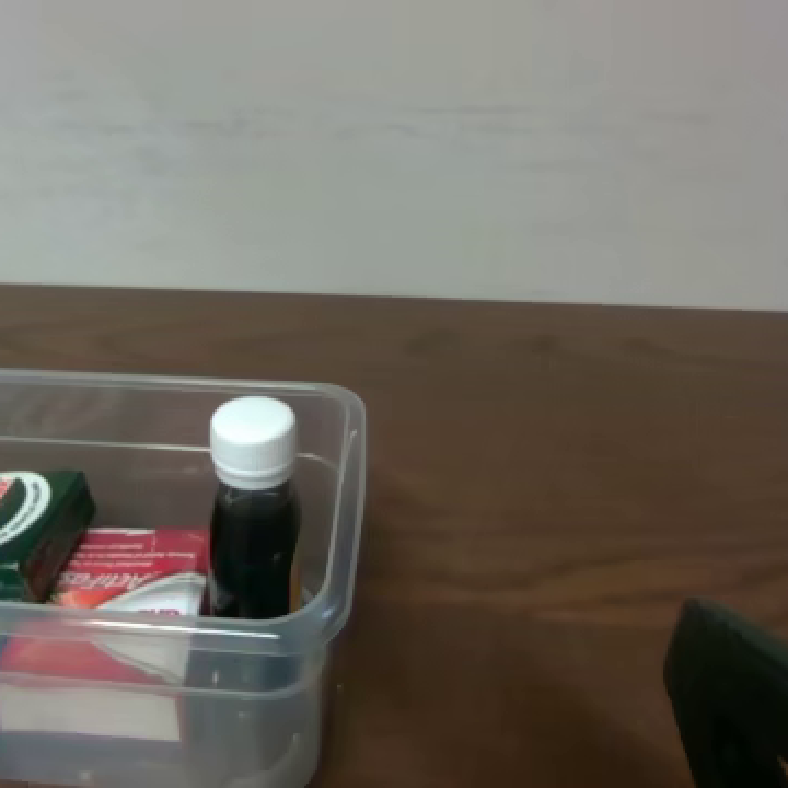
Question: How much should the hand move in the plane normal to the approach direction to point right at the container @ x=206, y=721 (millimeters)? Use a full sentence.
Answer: To center the container @ x=206, y=721 on the tool axis, the gripper moves 35 millimeters to the left and 117 millimeters down.

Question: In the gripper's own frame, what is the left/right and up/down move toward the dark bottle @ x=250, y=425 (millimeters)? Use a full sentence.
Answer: The alignment correction needed for the dark bottle @ x=250, y=425 in the gripper frame is 22 millimeters to the left and 38 millimeters down.

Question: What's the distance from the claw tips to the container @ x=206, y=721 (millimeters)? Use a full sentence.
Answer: The separation between the fingertips and the container @ x=206, y=721 measures 151 millimeters.

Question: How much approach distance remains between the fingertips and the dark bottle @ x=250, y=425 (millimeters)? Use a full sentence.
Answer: Projected onto the approach axis, the distance from the fingertips to the dark bottle @ x=250, y=425 comes to 140 millimeters.

